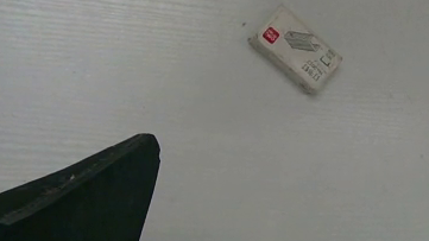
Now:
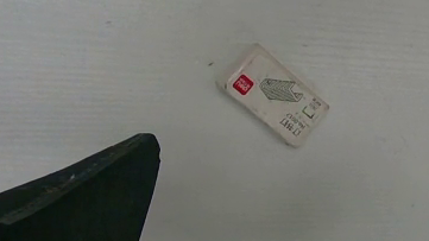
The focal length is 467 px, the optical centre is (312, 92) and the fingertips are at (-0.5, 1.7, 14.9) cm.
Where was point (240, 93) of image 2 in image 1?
[269, 42]
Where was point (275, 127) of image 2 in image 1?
[297, 72]
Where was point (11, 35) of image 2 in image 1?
out of view
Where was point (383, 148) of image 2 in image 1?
[390, 102]
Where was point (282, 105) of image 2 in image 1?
[303, 53]
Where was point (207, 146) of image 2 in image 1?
[241, 91]
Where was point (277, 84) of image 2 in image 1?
[298, 36]
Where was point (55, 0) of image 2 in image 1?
out of view
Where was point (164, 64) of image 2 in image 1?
[207, 23]
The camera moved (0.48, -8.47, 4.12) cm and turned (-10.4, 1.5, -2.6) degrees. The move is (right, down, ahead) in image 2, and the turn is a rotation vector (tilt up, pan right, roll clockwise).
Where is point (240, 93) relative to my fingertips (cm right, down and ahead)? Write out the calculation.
Same point in image 1: (269, 42)
Lens distortion: small
Without the rotation = (269, 42) rotated by (10.4, -1.5, 2.6) degrees = (259, -49)
Disparity in y = -49 - 93 = -142 px
Pixels from centre = -49 - 92 = -141 px
Depth = (focal length × move down - pixels from centre × move ahead) / disparity = (467 × (-8.47) - (-141) × 4.12) / (-142) = (-3955.49 - (-580.92)) / (-142) = -3374.57 / (-142) = 23.8 cm
Right of the camera = (x - centre x) × depth / focal length = (240 - 312) × 23.8 / 467 = -3.7 cm
Down from the camera = (y - centre y) × depth / focal length = (93 - 92) × 23.8 / 467 = 0.1 cm
Offset = (right, down, depth) - fingertips = (-3.7, 0.1, 23.8) - (-0.5, 1.7, 14.9) = (-3.2, -1.6, 8.9) cm
Between the fingers? no
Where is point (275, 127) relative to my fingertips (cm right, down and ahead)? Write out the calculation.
Same point in image 1: (297, 72)
Lens distortion: small
Without the rotation = (297, 72) rotated by (10.4, -1.5, 2.6) degrees = (287, -16)
Disparity in y = -16 - 127 = -143 px
Pixels from centre = -16 - 92 = -108 px
Depth = (focal length × move down - pixels from centre × move ahead) / disparity = (467 × (-8.47) - (-108) × 4.12) / (-143) = (-3955.49 - (-444.96)) / (-143) = -3510.53 / (-143) = 24.5 cm
Right of the camera = (x - centre x) × depth / focal length = (275 - 312) × 24.5 / 467 = -1.9 cm
Down from the camera = (y - centre y) × depth / focal length = (127 - 92) × 24.5 / 467 = 1.8 cm
Offset = (right, down, depth) - fingertips = (-1.9, 1.8, 24.5) - (-0.5, 1.7, 14.9) = (-1.4, 0.1, 9.6) cm
Between the fingers? no
